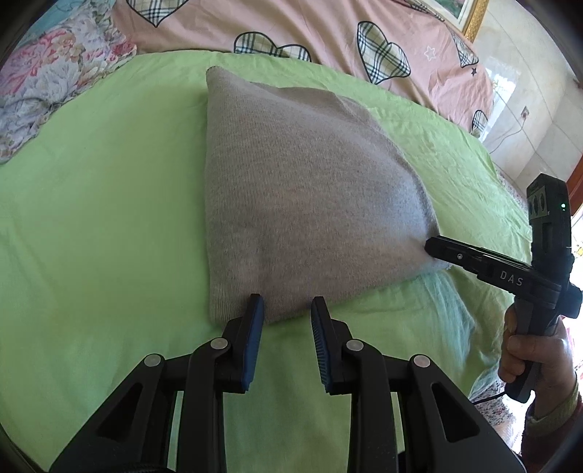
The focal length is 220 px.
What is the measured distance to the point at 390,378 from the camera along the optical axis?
0.06 metres

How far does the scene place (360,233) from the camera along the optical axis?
15.5 cm

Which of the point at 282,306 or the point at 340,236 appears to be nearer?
the point at 282,306

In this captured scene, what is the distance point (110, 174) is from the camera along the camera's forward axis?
0.495 ft

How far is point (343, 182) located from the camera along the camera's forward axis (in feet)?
0.53

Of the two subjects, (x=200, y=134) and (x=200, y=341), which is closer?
(x=200, y=341)

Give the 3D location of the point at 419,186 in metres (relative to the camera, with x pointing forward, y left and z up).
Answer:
(0.204, -0.141, 0.062)

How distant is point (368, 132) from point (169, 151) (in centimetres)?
21.1

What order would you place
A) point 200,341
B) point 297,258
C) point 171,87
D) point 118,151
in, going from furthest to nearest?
point 171,87 → point 118,151 → point 297,258 → point 200,341

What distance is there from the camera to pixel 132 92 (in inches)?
9.34

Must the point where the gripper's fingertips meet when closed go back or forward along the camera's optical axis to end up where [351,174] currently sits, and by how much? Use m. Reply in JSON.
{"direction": "forward", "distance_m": 0.038}

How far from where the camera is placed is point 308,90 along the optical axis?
10.27 inches

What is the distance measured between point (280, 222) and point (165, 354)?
102mm

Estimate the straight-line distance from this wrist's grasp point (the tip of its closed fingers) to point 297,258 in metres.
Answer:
0.03

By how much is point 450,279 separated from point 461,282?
0.02 meters

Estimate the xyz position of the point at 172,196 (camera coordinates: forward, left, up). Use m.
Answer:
(0.153, 0.088, 0.037)

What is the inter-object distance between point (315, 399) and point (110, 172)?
9.48 inches

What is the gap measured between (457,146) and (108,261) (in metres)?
0.83

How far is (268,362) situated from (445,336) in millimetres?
159

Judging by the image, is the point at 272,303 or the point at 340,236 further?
the point at 340,236

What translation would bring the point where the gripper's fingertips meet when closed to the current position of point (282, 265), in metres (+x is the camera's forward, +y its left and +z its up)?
(0.001, 0.002, 0.022)

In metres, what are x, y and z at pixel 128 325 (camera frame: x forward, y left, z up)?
(0.098, 0.090, -0.046)

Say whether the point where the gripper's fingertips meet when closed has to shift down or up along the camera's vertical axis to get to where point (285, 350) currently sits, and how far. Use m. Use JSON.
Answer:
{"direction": "down", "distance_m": 0.025}

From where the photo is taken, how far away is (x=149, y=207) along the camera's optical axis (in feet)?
0.47

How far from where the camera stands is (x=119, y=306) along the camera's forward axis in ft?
0.33

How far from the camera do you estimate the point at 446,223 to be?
0.843 ft

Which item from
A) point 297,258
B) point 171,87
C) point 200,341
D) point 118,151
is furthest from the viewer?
point 171,87
